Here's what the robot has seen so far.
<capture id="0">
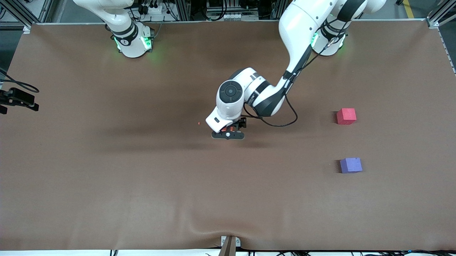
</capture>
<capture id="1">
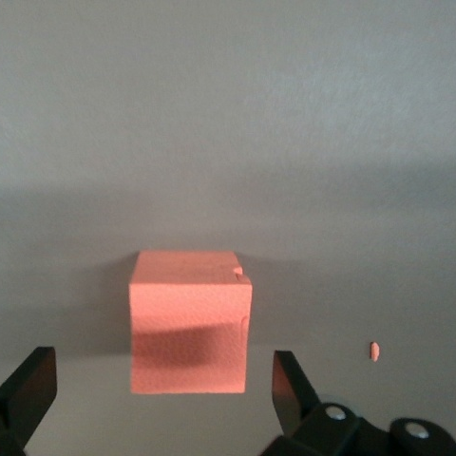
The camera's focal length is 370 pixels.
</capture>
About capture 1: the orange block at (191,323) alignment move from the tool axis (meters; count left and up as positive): [-0.012, +0.017]
